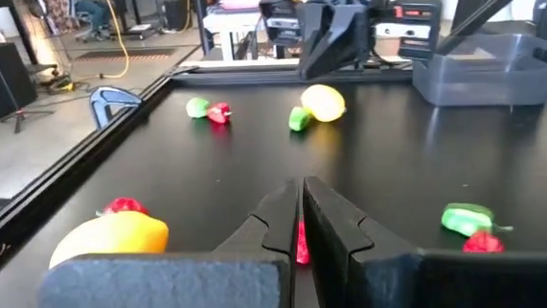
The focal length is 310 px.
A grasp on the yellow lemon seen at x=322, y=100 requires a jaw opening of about 2.5 inches.
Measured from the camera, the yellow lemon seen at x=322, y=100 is 17.7 inches away.
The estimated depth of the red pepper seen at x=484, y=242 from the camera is 9.0 inches.
